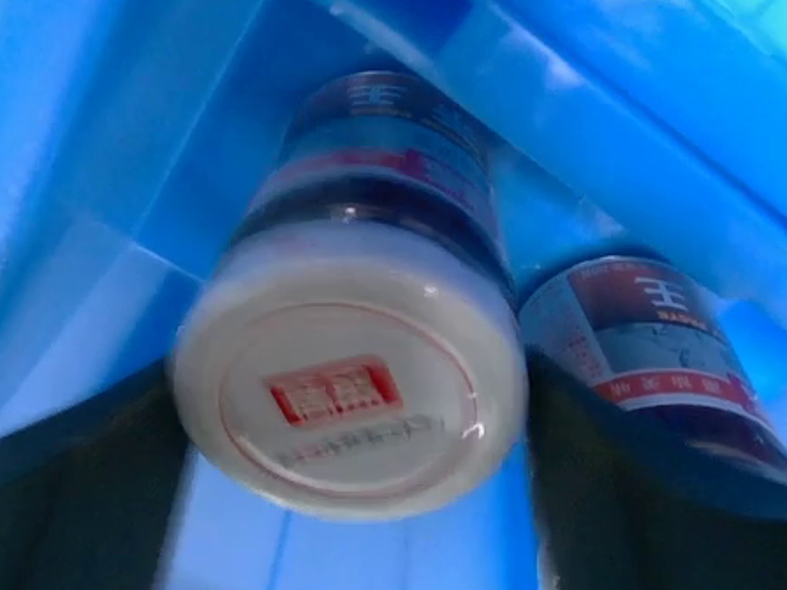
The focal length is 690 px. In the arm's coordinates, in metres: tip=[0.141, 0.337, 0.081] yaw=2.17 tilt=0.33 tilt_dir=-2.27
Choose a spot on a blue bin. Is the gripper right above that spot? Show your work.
Blue bin: pixel (699, 43)
Spot straight below the gripper: (360, 360)
Error right in the image ≈ 0.041 m
Error up in the image ≈ 0.079 m
Image right, in the arm's axes = (cos(yaw), sin(yaw)) = (cos(2.17), sin(2.17)) = (-0.564, 0.826)
Image up, in the arm's axes = (-sin(yaw), cos(yaw)) = (-0.826, -0.564)
Move = error right × image right + error up × image up = 0.041 × (-0.564, 0.826) + 0.079 × (-0.826, -0.564) = (-0.088, -0.011) m
Target = tip + move = (0.141, 0.337) + (-0.088, -0.011) = (0.053, 0.326) m
Length of the move = √((-0.088)² + (-0.011)²) = 0.089 m
Lined up (within 0.02 m)? 0.089 ≥ 0.02, so no
